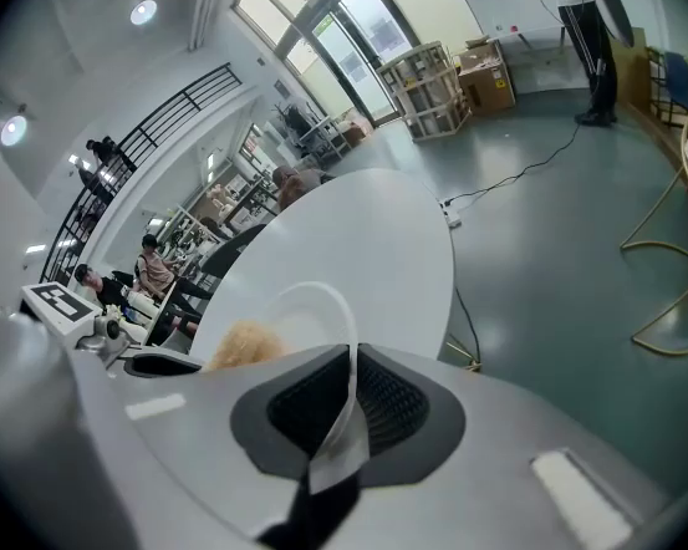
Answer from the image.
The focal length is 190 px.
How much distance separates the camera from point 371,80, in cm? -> 243.7
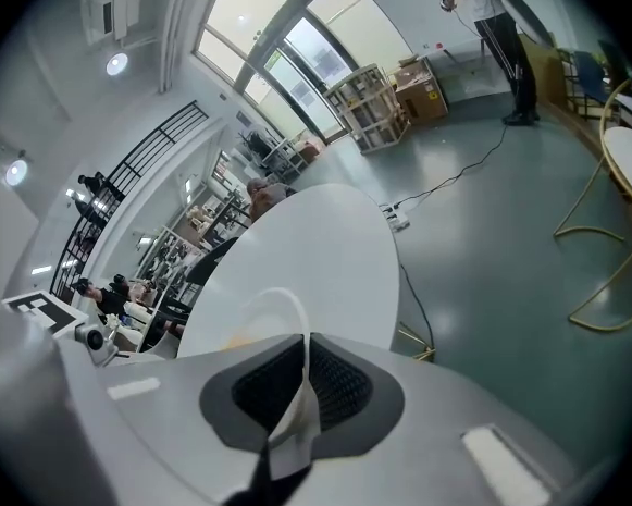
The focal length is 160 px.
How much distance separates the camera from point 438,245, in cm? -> 74.2
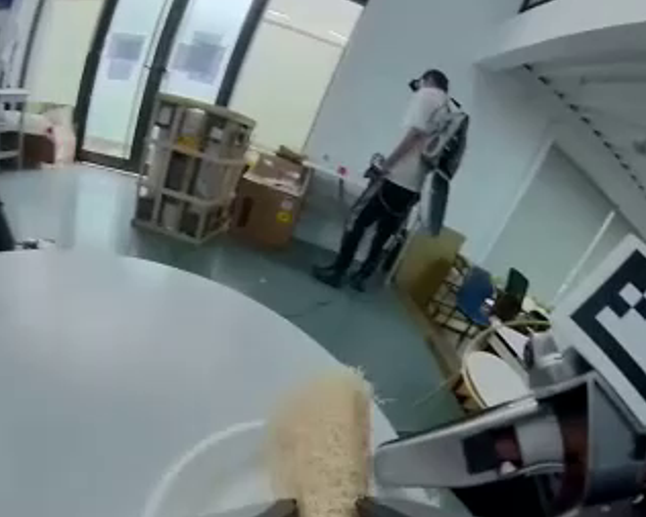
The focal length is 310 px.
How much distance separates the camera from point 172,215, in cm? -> 213.6
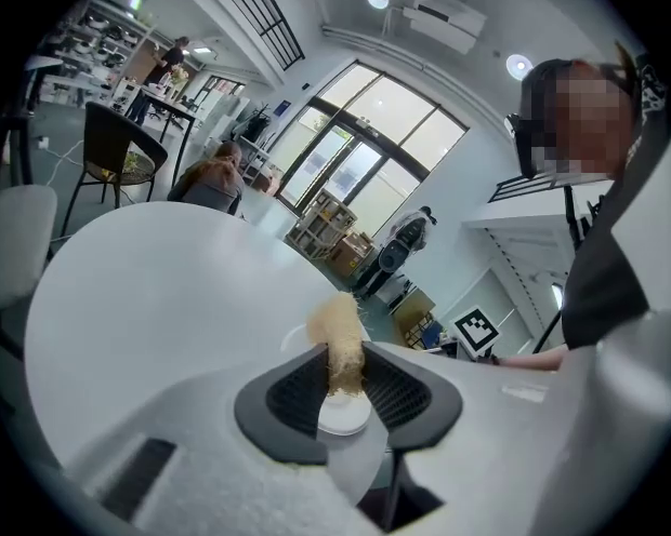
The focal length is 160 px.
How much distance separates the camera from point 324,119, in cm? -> 342.4
